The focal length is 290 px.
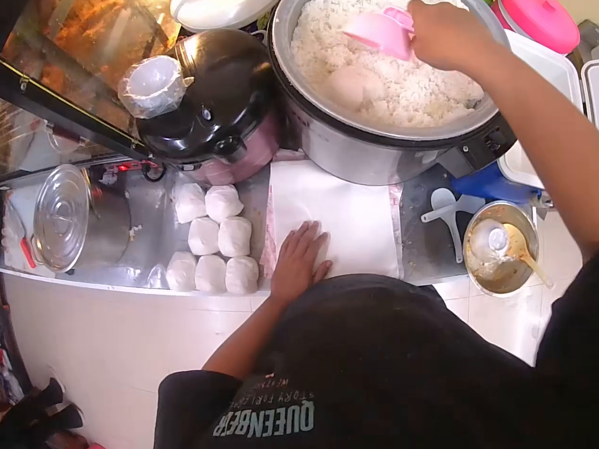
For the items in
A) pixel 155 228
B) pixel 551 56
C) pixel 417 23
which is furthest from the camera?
pixel 155 228

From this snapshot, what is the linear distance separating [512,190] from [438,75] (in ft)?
1.107

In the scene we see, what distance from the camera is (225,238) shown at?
581mm

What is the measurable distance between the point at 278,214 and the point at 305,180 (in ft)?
0.306

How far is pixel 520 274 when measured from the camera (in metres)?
0.533

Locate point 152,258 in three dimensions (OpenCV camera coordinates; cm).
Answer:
(-35.2, 7.8, 62.6)

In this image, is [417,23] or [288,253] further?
[288,253]

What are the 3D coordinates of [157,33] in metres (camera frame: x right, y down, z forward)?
(-0.336, -0.394, 0.478)

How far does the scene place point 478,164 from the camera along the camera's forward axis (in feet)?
1.033

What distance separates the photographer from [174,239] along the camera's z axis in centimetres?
62.7

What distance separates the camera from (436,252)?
0.600 metres

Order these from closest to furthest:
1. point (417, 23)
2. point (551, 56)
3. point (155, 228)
point (417, 23) < point (551, 56) < point (155, 228)

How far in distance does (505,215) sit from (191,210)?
2.329 ft

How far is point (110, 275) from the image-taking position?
64.3cm

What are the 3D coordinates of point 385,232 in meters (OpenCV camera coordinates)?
(0.181, 0.017, 0.597)

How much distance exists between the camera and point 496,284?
550 mm

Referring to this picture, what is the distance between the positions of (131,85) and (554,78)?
79.3 centimetres

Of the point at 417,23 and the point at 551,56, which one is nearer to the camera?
the point at 417,23

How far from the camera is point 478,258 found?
1.922 feet

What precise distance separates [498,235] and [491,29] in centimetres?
43.6

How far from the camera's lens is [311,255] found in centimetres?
57.7

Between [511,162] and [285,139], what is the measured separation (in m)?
0.437

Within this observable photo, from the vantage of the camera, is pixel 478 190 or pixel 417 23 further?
pixel 478 190
